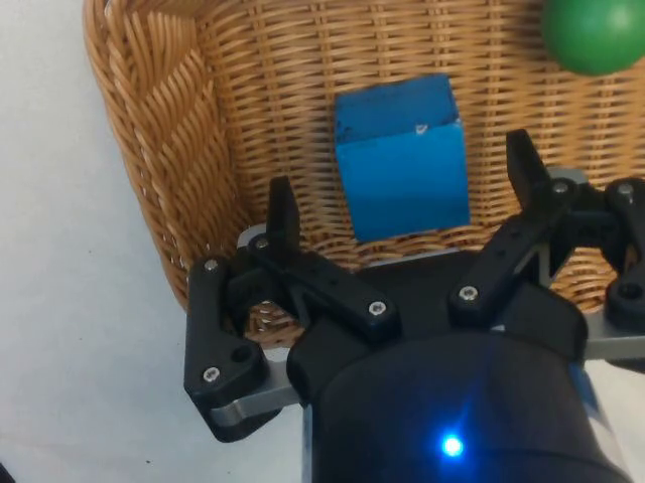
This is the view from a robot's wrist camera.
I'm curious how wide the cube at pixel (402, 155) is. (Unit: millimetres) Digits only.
47

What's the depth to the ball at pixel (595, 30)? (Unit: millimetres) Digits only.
223

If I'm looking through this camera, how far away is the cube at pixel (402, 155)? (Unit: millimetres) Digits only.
227

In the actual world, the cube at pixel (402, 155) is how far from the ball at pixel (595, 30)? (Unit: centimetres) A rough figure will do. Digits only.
8

